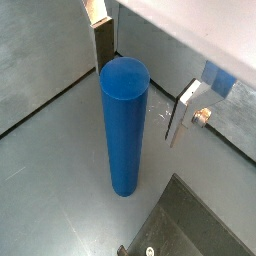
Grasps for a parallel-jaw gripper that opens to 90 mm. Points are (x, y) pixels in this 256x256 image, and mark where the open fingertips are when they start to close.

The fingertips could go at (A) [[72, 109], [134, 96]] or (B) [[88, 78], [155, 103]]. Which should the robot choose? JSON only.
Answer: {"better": "B", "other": "finger_hits_object"}

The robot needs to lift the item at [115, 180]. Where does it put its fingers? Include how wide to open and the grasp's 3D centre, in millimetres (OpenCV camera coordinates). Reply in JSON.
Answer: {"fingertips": [[91, 105], [150, 89]], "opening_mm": 63, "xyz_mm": [-3, -25, 162]}

